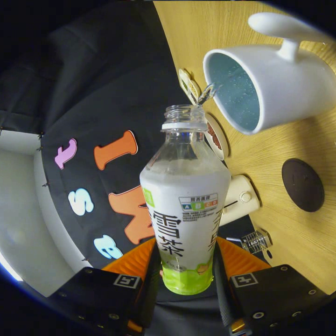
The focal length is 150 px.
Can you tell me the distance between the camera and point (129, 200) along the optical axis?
0.79 metres

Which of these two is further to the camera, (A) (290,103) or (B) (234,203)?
(B) (234,203)

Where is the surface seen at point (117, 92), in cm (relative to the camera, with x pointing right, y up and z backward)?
(-36.3, 59.0, -89.1)

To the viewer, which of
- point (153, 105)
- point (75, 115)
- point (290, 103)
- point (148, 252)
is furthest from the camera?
point (75, 115)

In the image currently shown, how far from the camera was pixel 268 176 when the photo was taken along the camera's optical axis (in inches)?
10.65

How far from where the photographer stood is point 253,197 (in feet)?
1.16

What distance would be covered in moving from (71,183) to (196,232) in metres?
1.15

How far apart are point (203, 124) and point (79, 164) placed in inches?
41.87

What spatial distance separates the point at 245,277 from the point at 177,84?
0.98 meters

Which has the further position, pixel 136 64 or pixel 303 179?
pixel 136 64

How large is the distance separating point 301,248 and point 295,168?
224mm

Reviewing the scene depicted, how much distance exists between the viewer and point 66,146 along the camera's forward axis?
1006mm

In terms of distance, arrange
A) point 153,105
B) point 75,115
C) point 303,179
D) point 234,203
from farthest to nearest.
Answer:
point 75,115, point 153,105, point 234,203, point 303,179

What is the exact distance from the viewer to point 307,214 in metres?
0.15

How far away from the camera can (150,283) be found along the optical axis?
71 millimetres

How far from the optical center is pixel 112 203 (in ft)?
2.71

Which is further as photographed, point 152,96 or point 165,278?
point 152,96

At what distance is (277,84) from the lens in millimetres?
50

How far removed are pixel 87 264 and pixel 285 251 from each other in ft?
5.16

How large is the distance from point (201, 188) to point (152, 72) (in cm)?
107.4

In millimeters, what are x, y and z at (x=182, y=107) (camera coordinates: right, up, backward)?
(8, 41, -83)

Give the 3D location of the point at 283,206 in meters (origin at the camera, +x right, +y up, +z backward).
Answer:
(0.235, -0.090, -0.238)

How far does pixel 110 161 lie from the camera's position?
0.85 m
